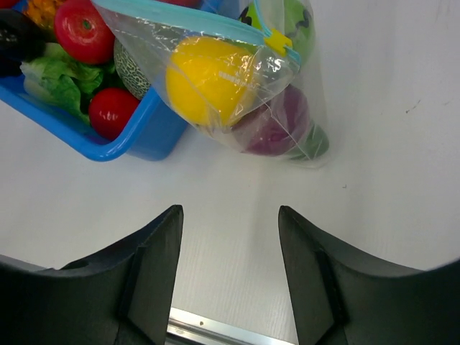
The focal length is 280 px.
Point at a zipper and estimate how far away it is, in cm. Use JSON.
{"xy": [190, 19], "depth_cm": 17.1}
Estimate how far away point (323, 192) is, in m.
0.35
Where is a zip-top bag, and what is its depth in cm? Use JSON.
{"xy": [235, 70], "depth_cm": 18.4}
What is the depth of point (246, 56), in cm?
18.0
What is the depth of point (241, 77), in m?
0.18
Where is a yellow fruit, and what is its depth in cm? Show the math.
Position in the image: (211, 91)
Edges: (210, 37), (210, 126)
Apparent size = 126 − 37 = 89 px
Physical size ≈ 6.0 cm
Distance = focal length × physical size ÷ apparent size = 280 × 6.0 ÷ 89 = 18.9 cm
